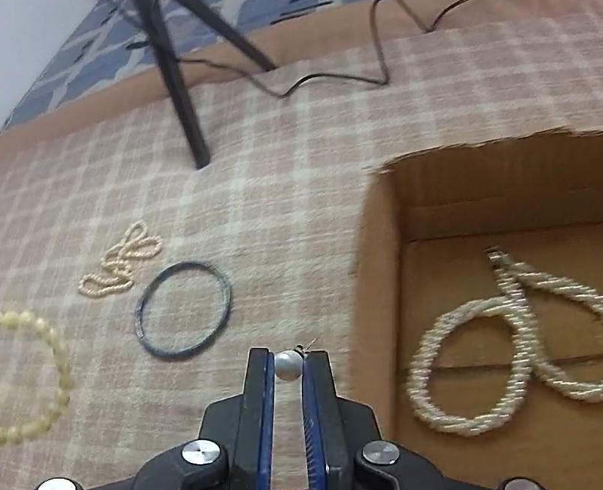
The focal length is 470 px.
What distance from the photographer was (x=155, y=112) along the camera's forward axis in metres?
0.46

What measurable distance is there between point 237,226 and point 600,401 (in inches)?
9.87

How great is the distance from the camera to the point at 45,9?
0.82 meters

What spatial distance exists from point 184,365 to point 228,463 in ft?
0.67

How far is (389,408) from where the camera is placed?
0.20 meters

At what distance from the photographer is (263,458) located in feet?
0.25

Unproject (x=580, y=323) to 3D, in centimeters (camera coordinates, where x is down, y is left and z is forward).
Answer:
(3.9, -13.8, 19.8)

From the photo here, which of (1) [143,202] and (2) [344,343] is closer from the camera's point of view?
(2) [344,343]

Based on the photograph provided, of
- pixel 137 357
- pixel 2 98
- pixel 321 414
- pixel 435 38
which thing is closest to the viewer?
pixel 321 414

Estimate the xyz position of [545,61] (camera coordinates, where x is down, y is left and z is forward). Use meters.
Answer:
(-0.151, -0.204, 0.326)

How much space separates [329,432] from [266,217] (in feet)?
0.79

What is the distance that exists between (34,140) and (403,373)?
0.55 meters

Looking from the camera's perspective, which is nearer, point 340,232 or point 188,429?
point 188,429

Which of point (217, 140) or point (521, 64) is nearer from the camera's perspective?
point (521, 64)

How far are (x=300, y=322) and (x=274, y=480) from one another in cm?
9.0

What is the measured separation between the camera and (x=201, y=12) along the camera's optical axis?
0.37 meters

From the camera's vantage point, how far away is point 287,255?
0.29 metres

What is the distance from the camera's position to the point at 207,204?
343 mm

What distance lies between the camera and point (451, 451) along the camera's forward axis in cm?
19.0

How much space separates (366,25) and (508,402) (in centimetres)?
38.4

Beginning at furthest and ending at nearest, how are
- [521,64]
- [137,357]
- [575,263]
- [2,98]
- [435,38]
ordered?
[2,98] > [435,38] > [521,64] > [137,357] > [575,263]

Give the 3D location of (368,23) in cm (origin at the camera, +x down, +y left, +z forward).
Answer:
(-22.5, -7.1, 43.4)

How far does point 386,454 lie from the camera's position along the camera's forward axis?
0.08 meters
